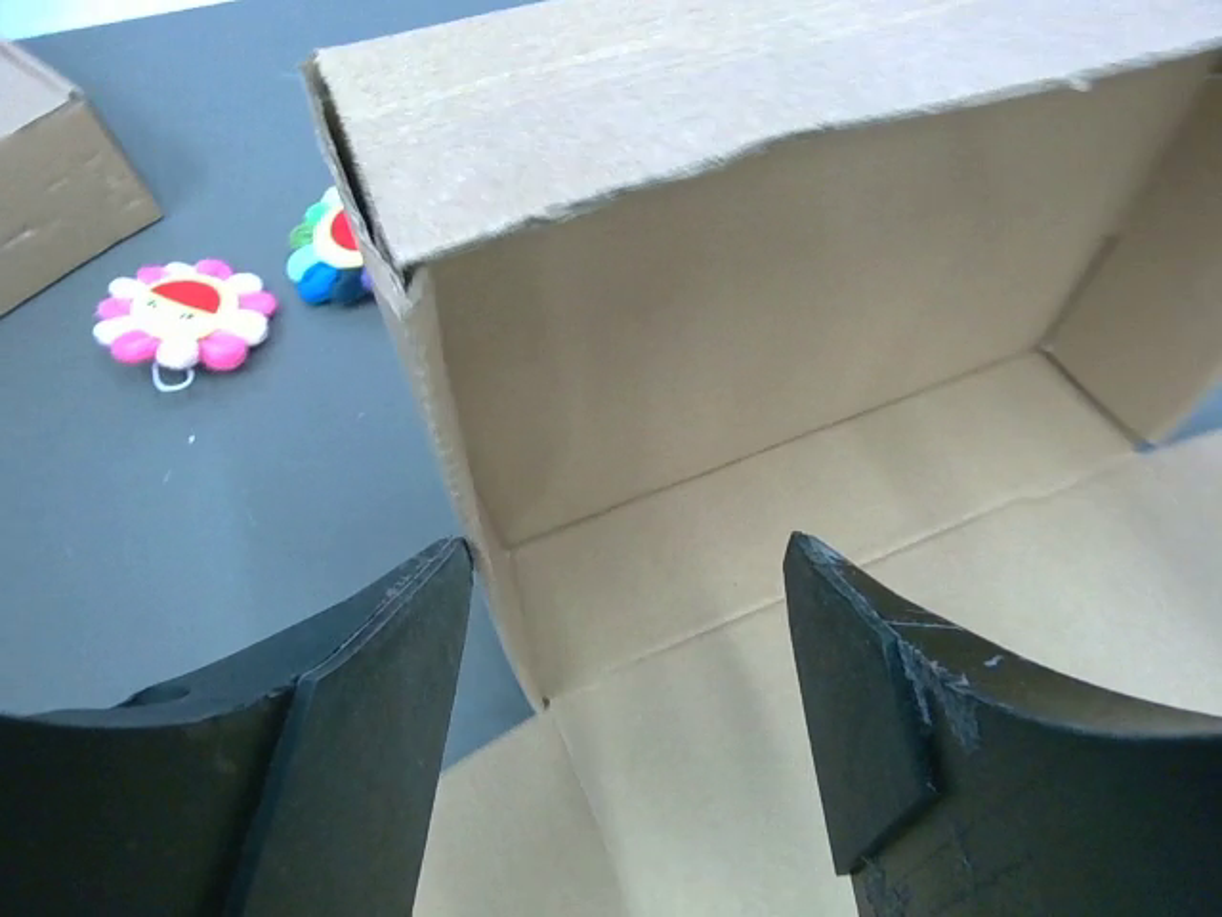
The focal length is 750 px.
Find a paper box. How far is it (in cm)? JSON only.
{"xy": [73, 195], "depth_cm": 32.6}
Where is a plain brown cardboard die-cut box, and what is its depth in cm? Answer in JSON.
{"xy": [736, 276], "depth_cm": 20.0}
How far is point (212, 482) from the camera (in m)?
0.29
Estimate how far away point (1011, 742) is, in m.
0.06
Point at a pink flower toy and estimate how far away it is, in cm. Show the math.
Pixel: (176, 316)
Edge pixels: (110, 347), (264, 290)
Apparent size = sqrt((264 - 110)**2 + (347 - 290)**2) = 164 px
True size ~ 6.4 cm
Distance from the camera = focal length * true size / apparent size = 750 * 6.4 / 164 = 29.3 cm
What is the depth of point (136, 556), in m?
0.27
